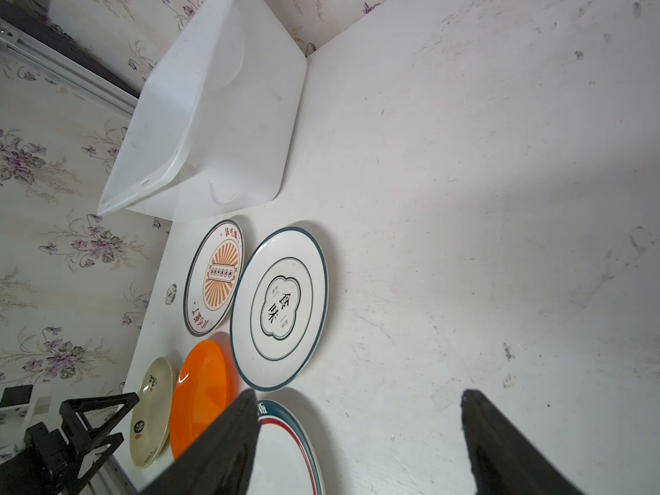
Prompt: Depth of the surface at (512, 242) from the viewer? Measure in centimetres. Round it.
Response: 20

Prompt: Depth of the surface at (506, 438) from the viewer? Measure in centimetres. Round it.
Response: 7

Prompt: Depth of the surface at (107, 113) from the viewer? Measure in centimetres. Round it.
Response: 72

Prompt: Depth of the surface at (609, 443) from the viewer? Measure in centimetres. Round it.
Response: 14

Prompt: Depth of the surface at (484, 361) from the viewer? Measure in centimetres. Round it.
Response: 19

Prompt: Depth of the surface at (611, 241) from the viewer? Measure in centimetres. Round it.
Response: 16

